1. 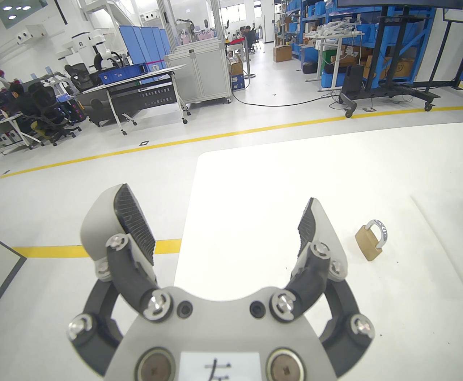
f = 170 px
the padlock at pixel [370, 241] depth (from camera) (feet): 0.8
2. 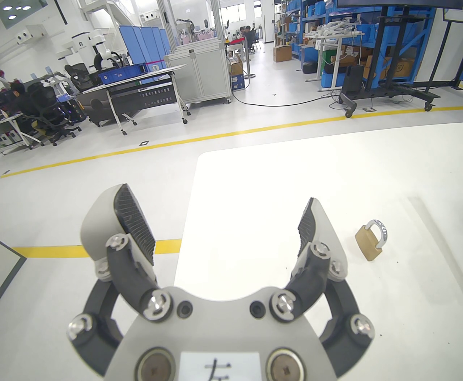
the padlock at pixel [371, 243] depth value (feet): 0.8
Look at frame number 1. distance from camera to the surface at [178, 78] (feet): 9.3
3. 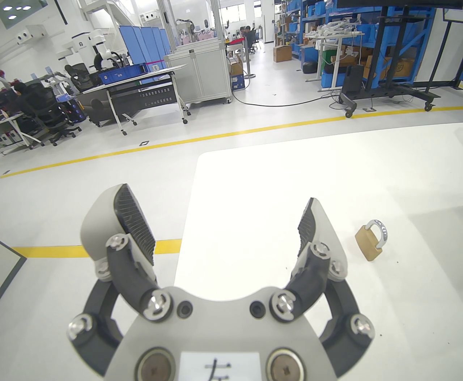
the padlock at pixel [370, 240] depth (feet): 0.8
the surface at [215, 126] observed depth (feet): 7.9
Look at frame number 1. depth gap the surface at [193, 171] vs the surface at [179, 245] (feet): 1.9
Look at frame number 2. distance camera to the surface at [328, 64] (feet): 8.7
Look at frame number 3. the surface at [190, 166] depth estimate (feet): 5.8
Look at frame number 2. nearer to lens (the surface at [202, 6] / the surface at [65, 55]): surface at [202, 6]
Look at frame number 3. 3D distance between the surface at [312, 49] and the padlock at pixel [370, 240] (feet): 17.4
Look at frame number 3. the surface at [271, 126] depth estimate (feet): 7.1
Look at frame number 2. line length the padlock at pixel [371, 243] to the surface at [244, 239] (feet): 0.6
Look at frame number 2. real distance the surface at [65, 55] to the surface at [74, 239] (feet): 12.6
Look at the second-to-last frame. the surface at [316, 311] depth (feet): 0.7
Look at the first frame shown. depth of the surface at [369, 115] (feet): 6.4
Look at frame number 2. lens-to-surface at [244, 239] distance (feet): 1.0
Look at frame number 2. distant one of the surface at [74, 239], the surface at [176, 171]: surface at [176, 171]
